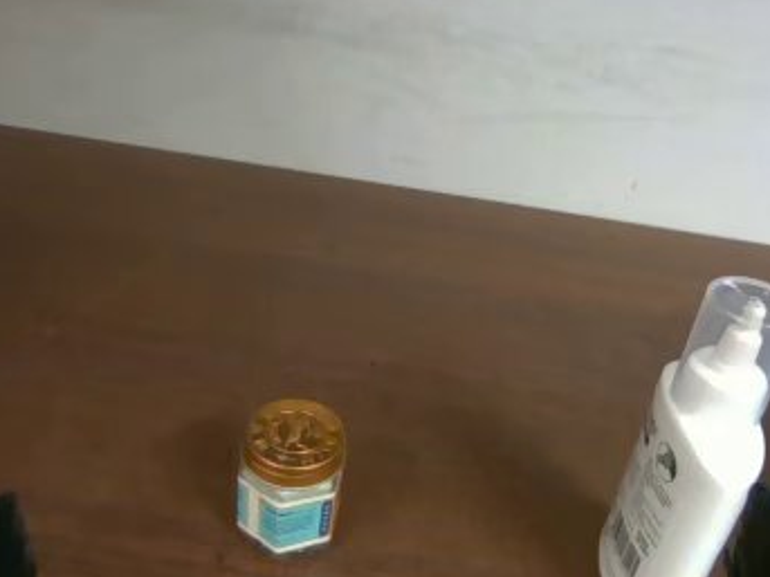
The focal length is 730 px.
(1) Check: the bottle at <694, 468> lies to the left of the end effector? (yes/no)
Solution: no
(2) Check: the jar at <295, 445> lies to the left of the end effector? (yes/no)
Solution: yes
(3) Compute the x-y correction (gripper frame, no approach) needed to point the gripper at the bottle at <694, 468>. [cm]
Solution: 9.8 cm to the right, 8.7 cm down
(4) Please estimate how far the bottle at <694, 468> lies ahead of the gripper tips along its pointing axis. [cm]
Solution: 10.9 cm
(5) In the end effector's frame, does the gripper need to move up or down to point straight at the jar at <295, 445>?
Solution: down
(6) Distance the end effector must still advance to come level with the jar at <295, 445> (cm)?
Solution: 14.7 cm
